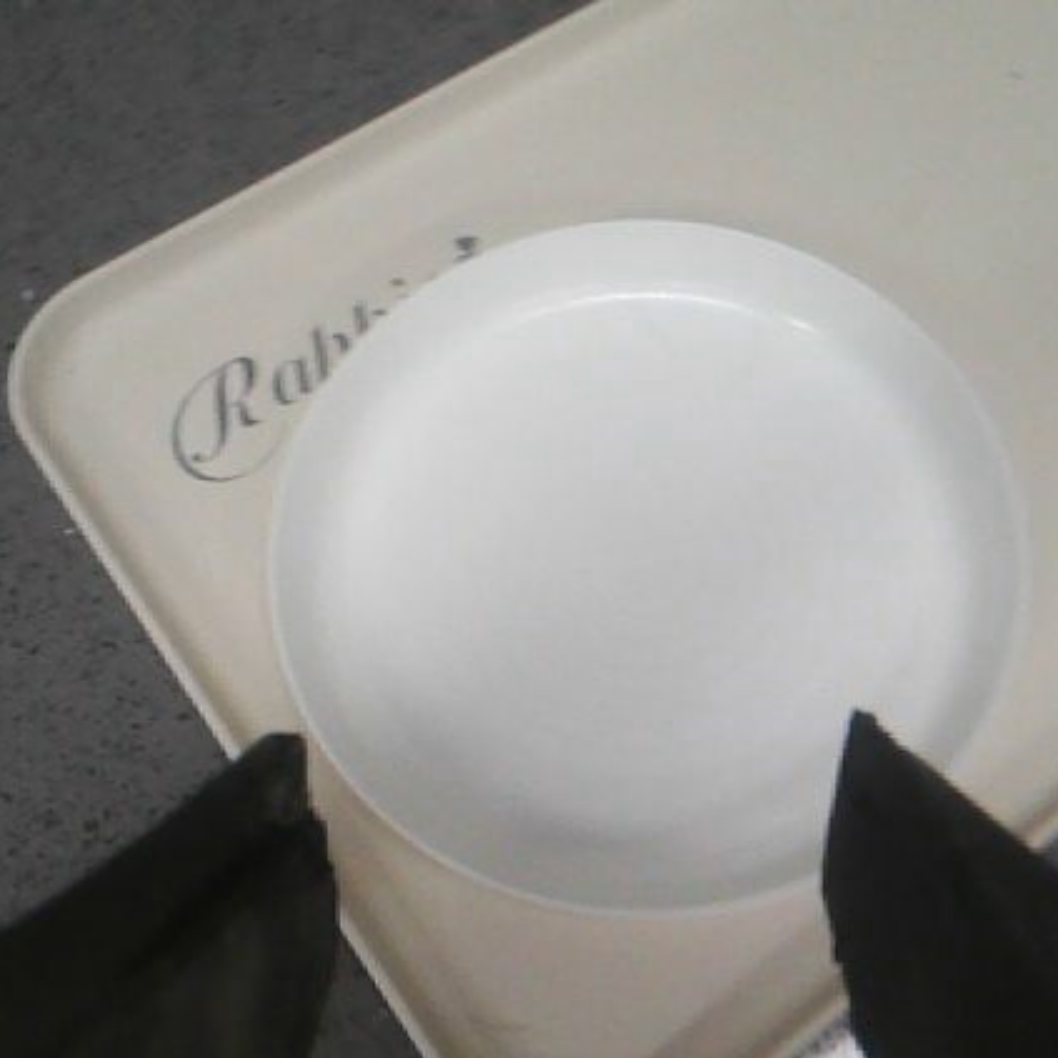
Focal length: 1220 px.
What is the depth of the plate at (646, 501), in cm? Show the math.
True span ≈ 18.4 cm
Opposite edges: (362, 797), (920, 329)
Span in the image = √((920 − 362)² + (797 − 329)²) = 728 px
Depth = focal length × true span ÷ span in the image = 1220 × 18.4 ÷ 728 = 30.8 cm
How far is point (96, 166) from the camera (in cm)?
35.9
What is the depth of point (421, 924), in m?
0.28
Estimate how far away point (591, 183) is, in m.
0.36
